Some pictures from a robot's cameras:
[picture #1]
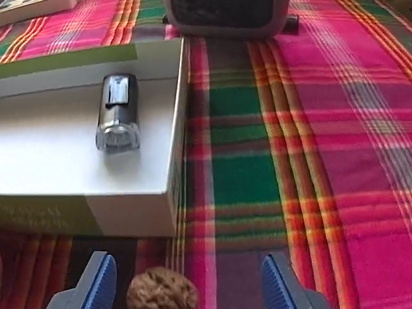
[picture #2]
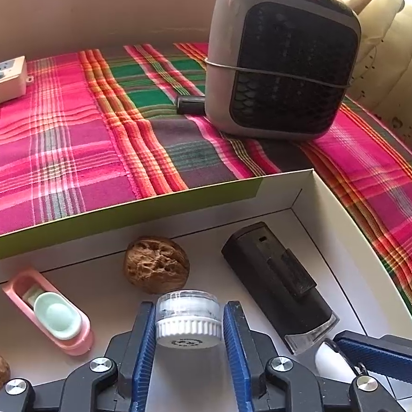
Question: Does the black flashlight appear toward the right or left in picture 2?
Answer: right

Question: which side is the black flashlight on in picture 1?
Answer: left

